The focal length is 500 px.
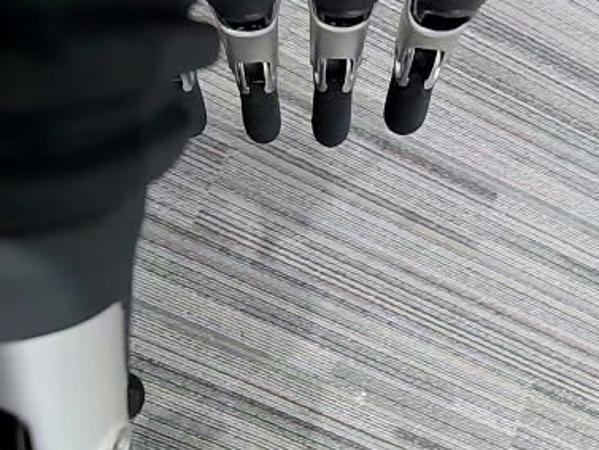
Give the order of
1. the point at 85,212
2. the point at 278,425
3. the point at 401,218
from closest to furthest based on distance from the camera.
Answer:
the point at 85,212 < the point at 278,425 < the point at 401,218

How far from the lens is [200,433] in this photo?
531 millimetres

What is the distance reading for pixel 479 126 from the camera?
64.8cm

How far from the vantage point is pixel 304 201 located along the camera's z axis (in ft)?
1.954

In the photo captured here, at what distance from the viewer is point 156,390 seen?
0.532 meters

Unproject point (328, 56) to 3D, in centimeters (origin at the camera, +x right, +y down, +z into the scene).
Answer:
(1.0, -5.7, 17.5)

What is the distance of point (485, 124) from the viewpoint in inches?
25.60

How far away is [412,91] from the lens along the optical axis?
7.07 inches

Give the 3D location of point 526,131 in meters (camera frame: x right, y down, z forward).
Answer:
(0.293, -0.120, 0.658)

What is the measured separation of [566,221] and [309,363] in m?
0.375

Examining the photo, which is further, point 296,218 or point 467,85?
point 467,85

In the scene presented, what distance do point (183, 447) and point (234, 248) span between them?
0.222 metres

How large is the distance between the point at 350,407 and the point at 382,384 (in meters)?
0.046

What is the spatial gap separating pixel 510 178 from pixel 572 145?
0.102 m

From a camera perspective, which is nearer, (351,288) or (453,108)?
(351,288)

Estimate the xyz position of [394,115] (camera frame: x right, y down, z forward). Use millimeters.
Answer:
(38, -43, 200)

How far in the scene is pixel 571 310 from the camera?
62.1cm

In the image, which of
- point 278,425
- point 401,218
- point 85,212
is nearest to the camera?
point 85,212

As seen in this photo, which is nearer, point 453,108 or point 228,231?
point 228,231

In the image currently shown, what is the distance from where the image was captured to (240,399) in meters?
0.544

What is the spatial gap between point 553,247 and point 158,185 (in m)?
0.489

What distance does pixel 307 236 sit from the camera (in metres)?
0.588

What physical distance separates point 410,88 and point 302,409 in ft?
1.489
